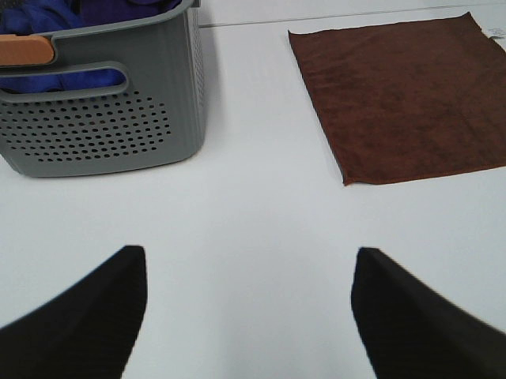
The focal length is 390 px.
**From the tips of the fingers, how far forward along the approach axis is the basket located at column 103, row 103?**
10.9 in

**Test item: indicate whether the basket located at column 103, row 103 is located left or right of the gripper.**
left

